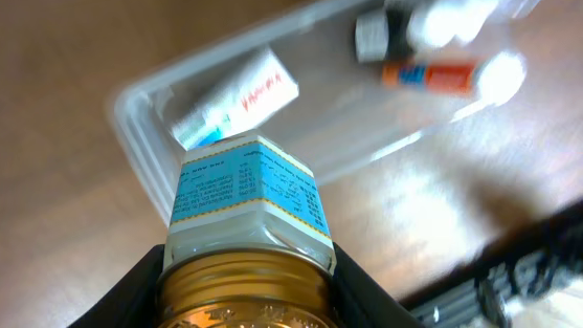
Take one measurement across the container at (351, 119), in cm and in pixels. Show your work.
True size ≈ 18.7 cm
Edge pixels: (280, 17), (347, 172)
Size in pixels = √((347 - 280)² + (172 - 17)²) = 169 px
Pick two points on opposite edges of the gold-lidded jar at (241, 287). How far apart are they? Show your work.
True size ≈ 3.8 cm
Edge pixels: (158, 287), (330, 287)
Size in pixels = 330 - 158 = 172 px
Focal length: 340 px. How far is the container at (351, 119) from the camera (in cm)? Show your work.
Depth = focal length × true size / size in pixels = 340 × 18.7 / 169 = 37.6 cm
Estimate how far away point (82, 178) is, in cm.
34.9
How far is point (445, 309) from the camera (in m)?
0.44
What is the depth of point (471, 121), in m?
0.41
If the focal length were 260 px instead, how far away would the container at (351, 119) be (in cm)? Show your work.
Depth = focal length × true size / size in pixels = 260 × 18.7 / 169 = 28.8 cm
